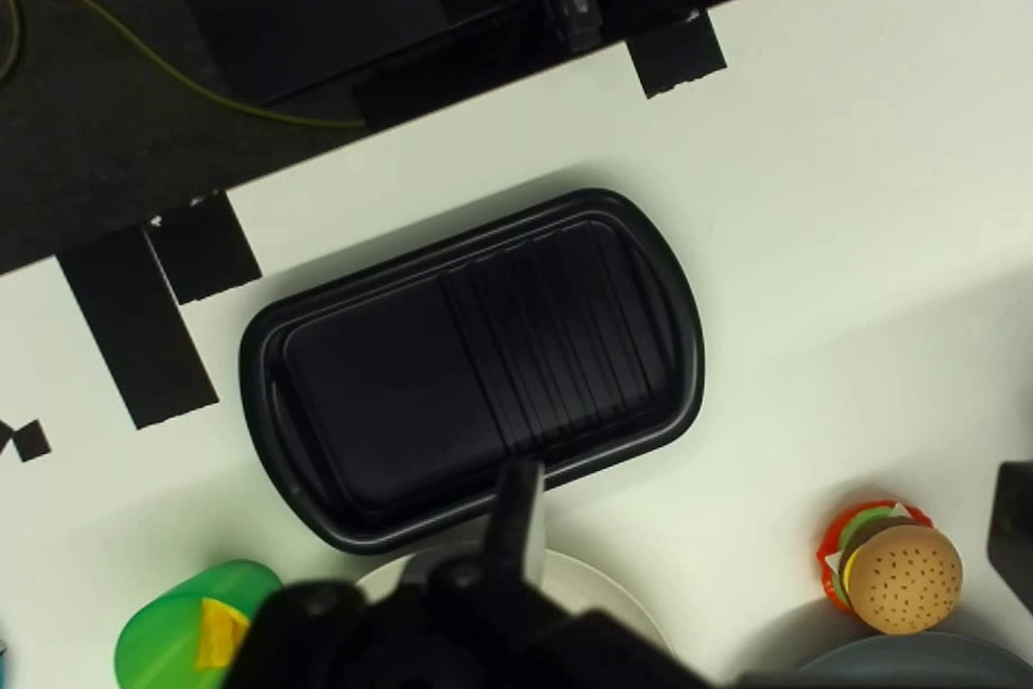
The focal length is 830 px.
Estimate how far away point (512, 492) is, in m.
0.141
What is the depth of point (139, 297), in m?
0.469
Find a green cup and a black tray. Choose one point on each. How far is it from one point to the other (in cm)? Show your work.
Green cup: at (150, 654), depth ≈ 46.3 cm
Black tray: at (475, 370), depth ≈ 48.9 cm
Difference across the image ≈ 23.7 cm
Depth difference = 48.9 − 46.3 = 2.6 cm
Straight-line distance = √(difference across the image² + depth difference²) = √(23.7² + 2.6²) = 23.8 cm
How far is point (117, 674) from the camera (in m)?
0.463
